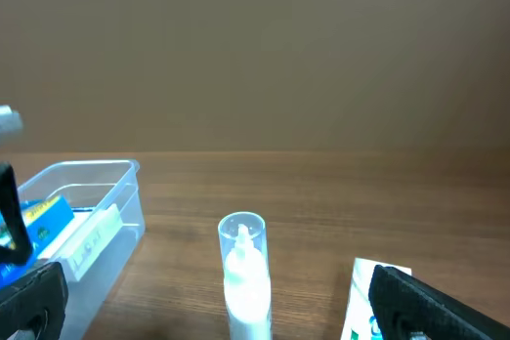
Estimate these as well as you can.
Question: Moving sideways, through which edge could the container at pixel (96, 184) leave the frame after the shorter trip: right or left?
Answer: left

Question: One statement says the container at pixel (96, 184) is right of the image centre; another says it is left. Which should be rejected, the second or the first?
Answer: the first

